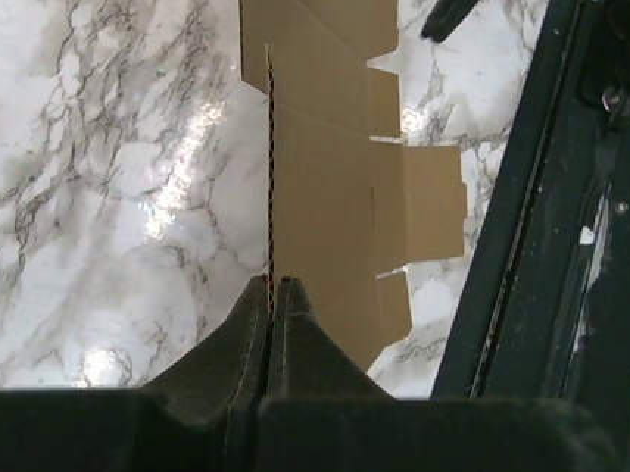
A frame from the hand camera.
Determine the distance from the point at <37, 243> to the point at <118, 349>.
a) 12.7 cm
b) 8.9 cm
b) 8.9 cm
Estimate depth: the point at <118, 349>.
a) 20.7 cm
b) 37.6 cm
b) 37.6 cm
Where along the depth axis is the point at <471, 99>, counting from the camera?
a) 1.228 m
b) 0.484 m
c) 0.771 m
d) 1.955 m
b) 0.484 m
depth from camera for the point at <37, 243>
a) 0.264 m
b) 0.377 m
b) 0.377 m
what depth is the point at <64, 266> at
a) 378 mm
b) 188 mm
a) 378 mm
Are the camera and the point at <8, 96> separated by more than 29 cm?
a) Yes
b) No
a) Yes
